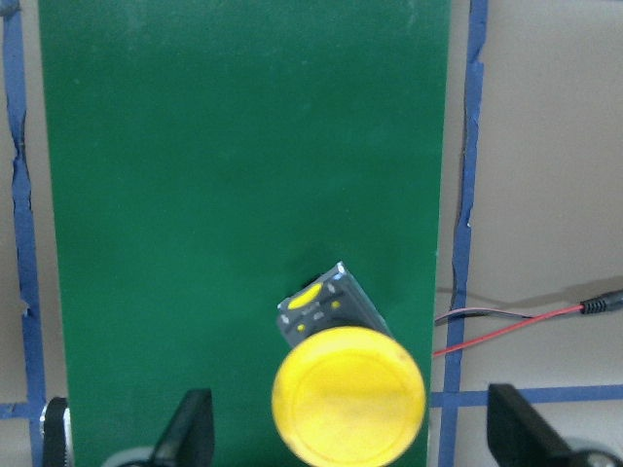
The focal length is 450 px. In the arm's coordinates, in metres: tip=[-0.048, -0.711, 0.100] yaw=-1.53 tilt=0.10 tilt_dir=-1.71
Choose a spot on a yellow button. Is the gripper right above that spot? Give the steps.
Yellow button: pixel (348, 394)
Where the gripper would land: (347, 399)
Error right in the image ≈ -0.004 m
Error up in the image ≈ 0.013 m
Image right, in the arm's axes = (cos(yaw), sin(yaw)) = (cos(-1.53), sin(-1.53)) = (0.041, -0.999)
Image up, in the arm's axes = (-sin(yaw), cos(yaw)) = (0.999, 0.041)
Move = error right * image right + error up * image up = -0.004 * (0.041, -0.999) + 0.013 * (0.999, 0.041) = (0.013, 0.005) m
New position = tip + move = (-0.048, -0.711) + (0.013, 0.005) = (-0.035, -0.706) m
Distance to move = sqrt(0.013^2 + 0.005^2) = 0.014 m
Lined up (within 0.02 m)? 0.014 < 0.02, so yes
